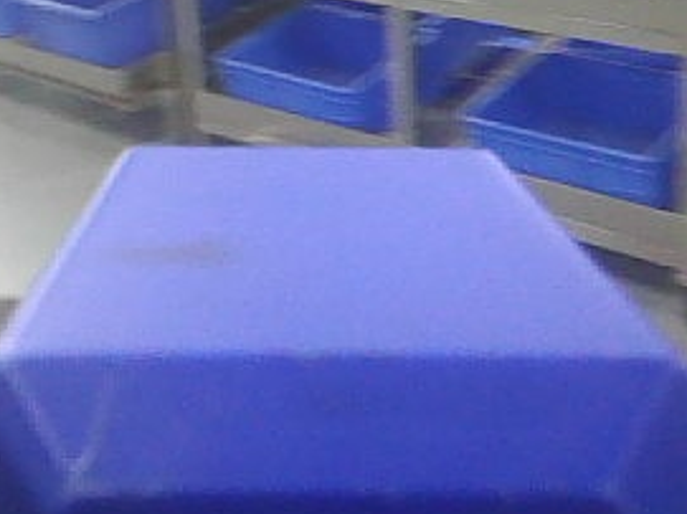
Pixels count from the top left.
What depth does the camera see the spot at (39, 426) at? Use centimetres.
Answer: 7.4cm
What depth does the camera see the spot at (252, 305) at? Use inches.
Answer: 3.4in
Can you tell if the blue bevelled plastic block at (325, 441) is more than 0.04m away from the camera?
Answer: yes
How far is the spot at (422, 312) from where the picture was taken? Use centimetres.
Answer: 8.5cm
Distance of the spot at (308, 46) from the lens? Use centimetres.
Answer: 295.2cm
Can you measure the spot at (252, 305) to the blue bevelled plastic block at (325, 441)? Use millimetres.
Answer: 14mm
